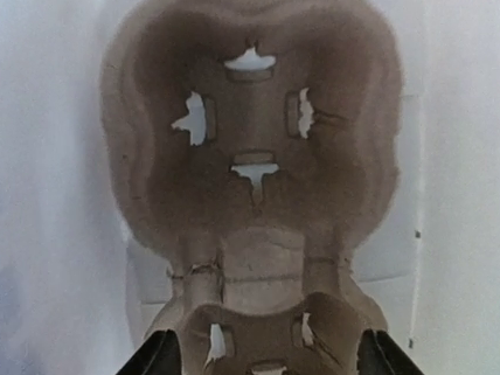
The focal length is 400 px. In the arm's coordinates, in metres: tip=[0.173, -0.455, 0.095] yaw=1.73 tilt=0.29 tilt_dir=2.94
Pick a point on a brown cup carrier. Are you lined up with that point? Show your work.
Brown cup carrier: pixel (268, 300)
Spot straight below the gripper: (256, 266)
Offset right in the picture ~ 0.005 m
Offset up in the picture ~ -0.016 m
Picture right, in the arm's axes = (cos(yaw), sin(yaw)) = (cos(1.73), sin(1.73)) = (-0.159, 0.987)
Picture up, in the arm's axes = (-sin(yaw), cos(yaw)) = (-0.987, -0.159)
Move = offset right * picture right + offset up * picture up = 0.005 * (-0.159, 0.987) + (-0.016) * (-0.987, -0.159) = (0.015, 0.007) m
Target = tip + move = (0.173, -0.455) + (0.015, 0.007) = (0.188, -0.448) m
Distance to move = sqrt(0.015**2 + 0.007**2) = 0.017 m
Lined up (within 0.02 m)? 0.017 < 0.02, so yes
